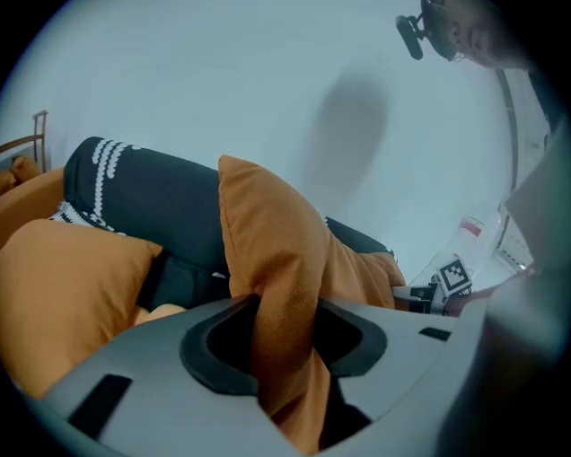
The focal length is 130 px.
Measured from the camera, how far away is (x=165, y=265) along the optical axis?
303mm

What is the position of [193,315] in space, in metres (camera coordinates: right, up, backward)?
(-0.053, -0.051, -0.062)

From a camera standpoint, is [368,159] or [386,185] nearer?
[368,159]

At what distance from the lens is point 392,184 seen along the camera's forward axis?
16.02 inches

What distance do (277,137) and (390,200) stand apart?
45.7cm

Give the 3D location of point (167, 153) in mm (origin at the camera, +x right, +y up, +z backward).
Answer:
(-348, 225, -292)

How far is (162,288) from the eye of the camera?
0.859ft

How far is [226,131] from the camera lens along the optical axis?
0.298 metres

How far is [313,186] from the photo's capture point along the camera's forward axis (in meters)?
0.395

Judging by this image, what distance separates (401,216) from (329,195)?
0.367m

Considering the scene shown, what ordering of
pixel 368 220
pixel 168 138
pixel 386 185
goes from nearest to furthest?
pixel 168 138 → pixel 386 185 → pixel 368 220

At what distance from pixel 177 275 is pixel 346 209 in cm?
56.0

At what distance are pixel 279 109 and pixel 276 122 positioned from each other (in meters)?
0.038

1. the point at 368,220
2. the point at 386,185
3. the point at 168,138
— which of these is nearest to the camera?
the point at 168,138

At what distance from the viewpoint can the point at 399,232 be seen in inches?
20.52

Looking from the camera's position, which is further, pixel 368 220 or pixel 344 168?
pixel 368 220

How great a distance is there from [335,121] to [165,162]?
18.98 inches

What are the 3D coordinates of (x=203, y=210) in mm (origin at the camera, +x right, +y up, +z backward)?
(-213, 47, -318)

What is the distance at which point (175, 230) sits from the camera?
0.315 m

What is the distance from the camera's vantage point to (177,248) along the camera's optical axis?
328mm

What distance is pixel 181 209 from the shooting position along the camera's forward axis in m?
0.307

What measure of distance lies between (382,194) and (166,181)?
67.9 centimetres

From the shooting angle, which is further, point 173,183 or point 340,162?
point 340,162
